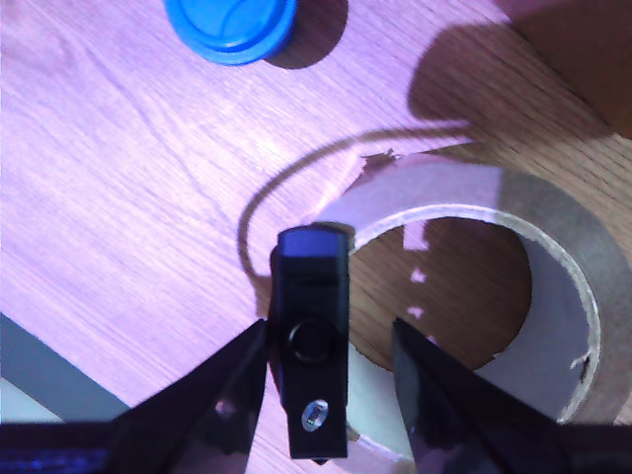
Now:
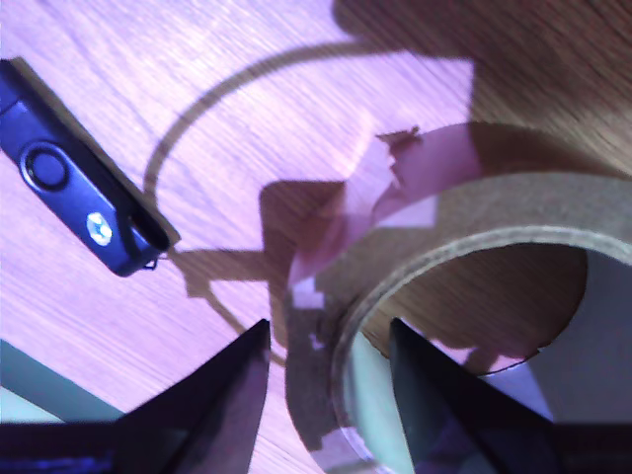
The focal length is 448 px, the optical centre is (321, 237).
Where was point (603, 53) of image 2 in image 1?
[528, 101]
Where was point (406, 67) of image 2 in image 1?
[379, 120]
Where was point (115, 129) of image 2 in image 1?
[165, 176]
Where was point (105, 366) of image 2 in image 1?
[143, 382]
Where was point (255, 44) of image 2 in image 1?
[269, 110]
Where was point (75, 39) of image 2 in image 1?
[142, 113]
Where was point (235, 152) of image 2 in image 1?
[254, 189]
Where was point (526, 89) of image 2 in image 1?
[472, 131]
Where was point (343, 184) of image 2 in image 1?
hidden
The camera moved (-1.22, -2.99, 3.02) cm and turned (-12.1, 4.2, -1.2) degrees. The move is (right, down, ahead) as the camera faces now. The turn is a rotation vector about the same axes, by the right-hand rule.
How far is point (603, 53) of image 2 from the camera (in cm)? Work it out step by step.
Same point in image 1: (528, 101)
Lens distortion: small
With the camera's turn undone = (528, 101) rotated by (12.1, -4.2, 1.2) degrees = (510, 0)
Disparity in x = 510 − 603 = -93 px
Pixels from centre = 510 − 321 = 189 px
Depth = (focal length × move right − pixels from centre × move ahead) / disparity = (448 × (-1.22) − 189 × 3.02) / (-93) = (-546.56 − 570.78) / (-93) = -1117.34 / (-93) = 12.0 cm
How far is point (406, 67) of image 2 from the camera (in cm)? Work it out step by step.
Same point in image 1: (379, 120)
Lens distortion: small
With the camera's turn undone = (379, 120) rotated by (12.1, -4.2, 1.2) degrees = (353, 14)
Disparity in x = 353 − 406 = -53 px
Pixels from centre = 353 − 321 = 32 px
Depth = (focal length × move right − pixels from centre × move ahead) / disparity = (448 × (-1.22) − 32 × 3.02) / (-53) = (-546.56 − 96.64) / (-53) = -643.2 / (-53) = 12.1 cm
